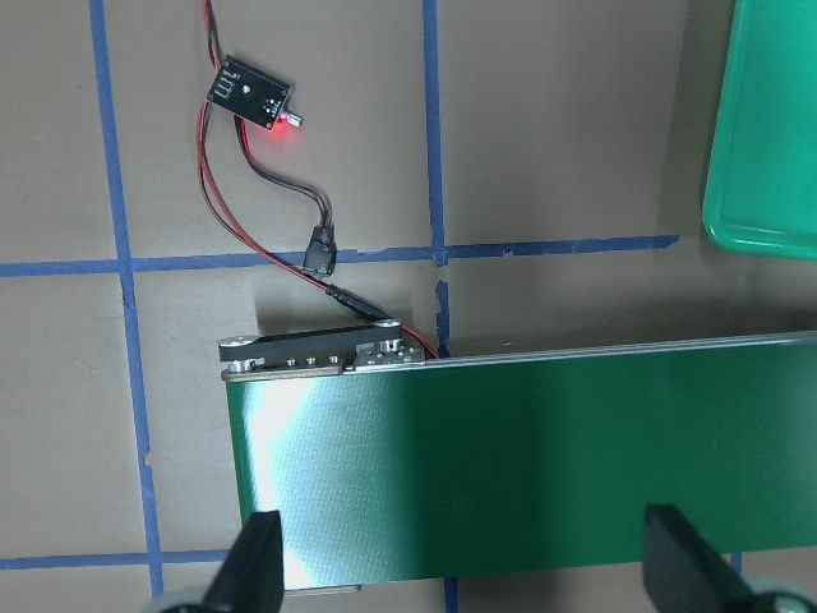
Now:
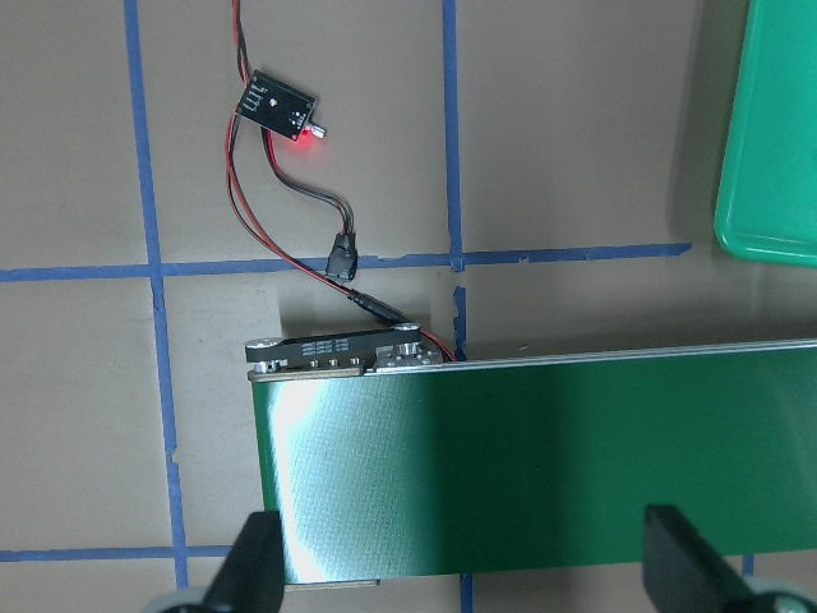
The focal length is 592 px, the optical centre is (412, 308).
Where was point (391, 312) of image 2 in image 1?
[371, 308]
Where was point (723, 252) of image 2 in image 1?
[711, 244]
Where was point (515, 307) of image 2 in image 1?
[499, 301]
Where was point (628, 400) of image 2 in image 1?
[616, 397]
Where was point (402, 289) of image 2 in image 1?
[383, 283]
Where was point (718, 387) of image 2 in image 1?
[706, 383]
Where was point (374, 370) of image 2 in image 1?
[353, 369]
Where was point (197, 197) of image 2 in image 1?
[167, 189]
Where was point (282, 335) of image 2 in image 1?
[258, 332]
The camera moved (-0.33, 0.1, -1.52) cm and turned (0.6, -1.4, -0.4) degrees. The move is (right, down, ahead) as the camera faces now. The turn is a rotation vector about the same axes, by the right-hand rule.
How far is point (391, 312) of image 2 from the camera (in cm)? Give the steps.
Same point in image 1: (371, 308)
Lens distortion: small
Corrected for the turn = (371, 308) rotated by (-0.6, 1.4, 0.4) degrees = (385, 314)
Disparity in x = 385 - 391 = -6 px, too small to triangulate
Depth by eye ≈ 46.9 cm
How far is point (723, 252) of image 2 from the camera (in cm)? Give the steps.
Same point in image 1: (711, 244)
Lens distortion: small
Corrected for the turn = (711, 244) rotated by (-0.6, 1.4, 0.4) degrees = (729, 252)
Disparity in x = 729 - 723 = 6 px, too small to triangulate
Depth by eye ≈ 46.8 cm
